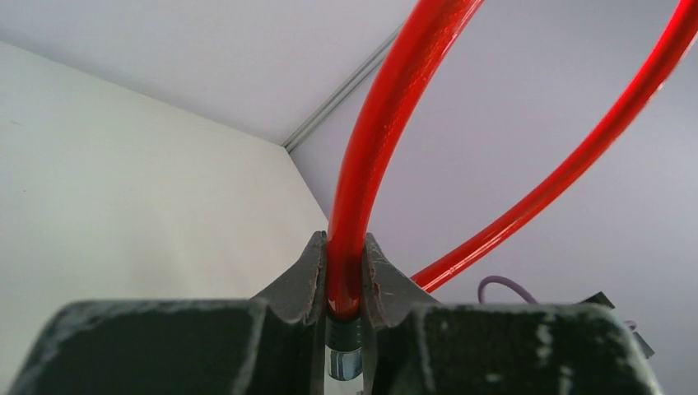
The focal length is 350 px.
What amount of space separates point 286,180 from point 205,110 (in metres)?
0.259

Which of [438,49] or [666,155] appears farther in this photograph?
[666,155]

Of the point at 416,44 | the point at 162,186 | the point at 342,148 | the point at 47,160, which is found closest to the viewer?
the point at 416,44

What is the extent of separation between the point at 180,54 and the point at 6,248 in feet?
1.539

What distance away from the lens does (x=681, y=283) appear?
0.649 m

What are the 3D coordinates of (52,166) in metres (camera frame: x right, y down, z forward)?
(-0.381, -0.040, 0.446)

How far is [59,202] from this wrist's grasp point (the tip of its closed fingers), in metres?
0.446

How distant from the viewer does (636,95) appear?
14.8 centimetres

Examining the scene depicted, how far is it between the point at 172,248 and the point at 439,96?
0.710 metres

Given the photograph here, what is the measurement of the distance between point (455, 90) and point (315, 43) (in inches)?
14.34

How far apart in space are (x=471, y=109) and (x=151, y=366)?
920 mm

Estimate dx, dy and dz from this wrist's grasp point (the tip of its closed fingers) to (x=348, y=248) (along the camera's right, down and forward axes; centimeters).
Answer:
(0.2, -0.2, -4.0)

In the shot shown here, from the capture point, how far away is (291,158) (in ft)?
3.659

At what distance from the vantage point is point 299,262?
10.9cm

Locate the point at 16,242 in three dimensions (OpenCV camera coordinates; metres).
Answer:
(-0.345, 0.045, 0.361)

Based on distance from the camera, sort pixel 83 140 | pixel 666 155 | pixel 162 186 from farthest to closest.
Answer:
pixel 666 155, pixel 162 186, pixel 83 140

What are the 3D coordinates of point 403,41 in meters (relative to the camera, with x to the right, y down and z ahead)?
(0.012, -0.036, 0.082)

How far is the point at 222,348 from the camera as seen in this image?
0.032m

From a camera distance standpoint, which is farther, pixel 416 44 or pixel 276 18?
pixel 276 18

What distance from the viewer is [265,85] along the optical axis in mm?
859

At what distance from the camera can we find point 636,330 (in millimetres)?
669

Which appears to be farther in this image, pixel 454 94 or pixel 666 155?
pixel 454 94

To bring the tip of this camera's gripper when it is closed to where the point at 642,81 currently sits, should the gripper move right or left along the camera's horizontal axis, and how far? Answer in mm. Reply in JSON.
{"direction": "right", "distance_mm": 123}

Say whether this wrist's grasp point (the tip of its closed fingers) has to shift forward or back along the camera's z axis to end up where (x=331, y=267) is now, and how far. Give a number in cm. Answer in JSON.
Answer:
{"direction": "back", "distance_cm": 3.6}

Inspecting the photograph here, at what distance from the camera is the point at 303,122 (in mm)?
1044

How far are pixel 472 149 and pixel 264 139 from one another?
568 millimetres

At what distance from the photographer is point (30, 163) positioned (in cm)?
42.7
